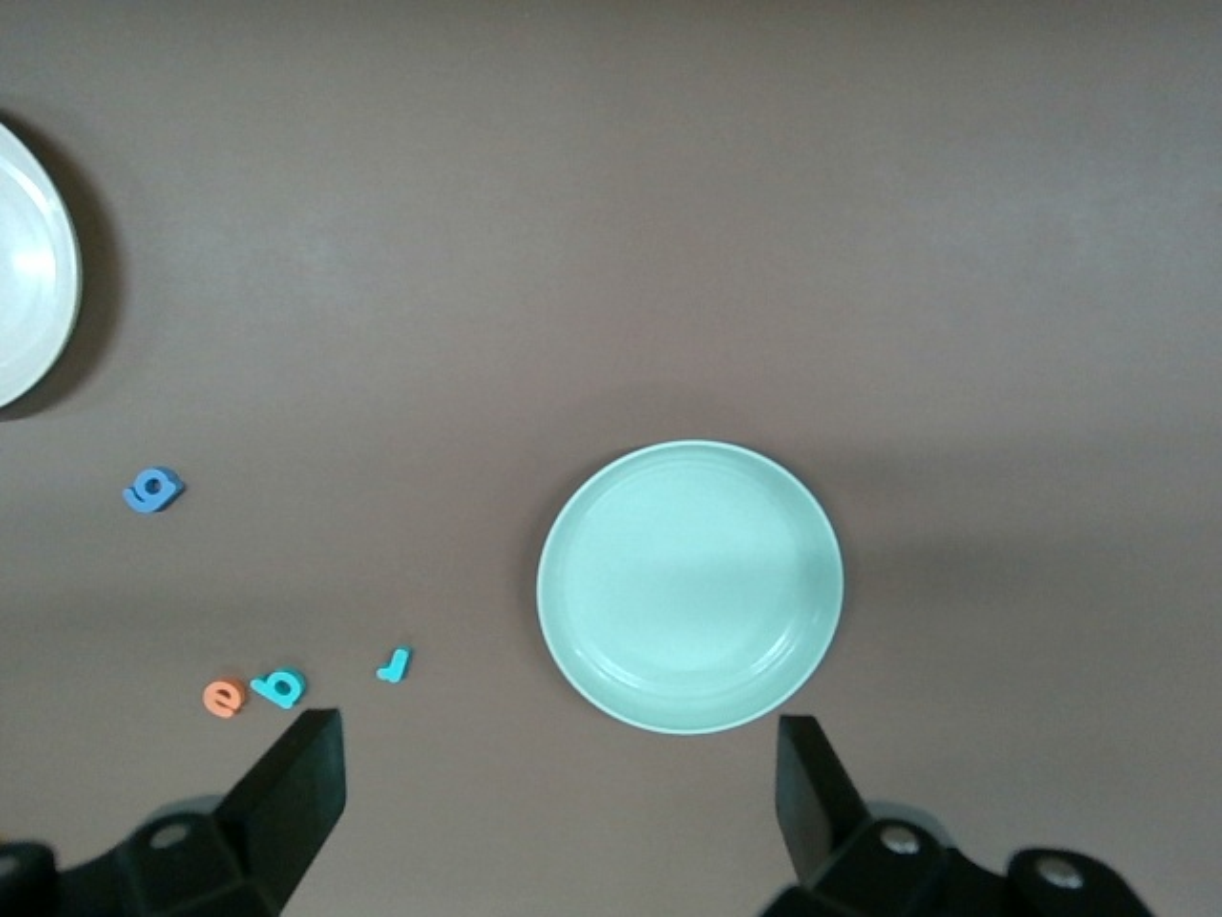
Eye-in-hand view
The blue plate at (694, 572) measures 20 centimetres across.
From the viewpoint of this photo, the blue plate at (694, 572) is 50 centimetres away.
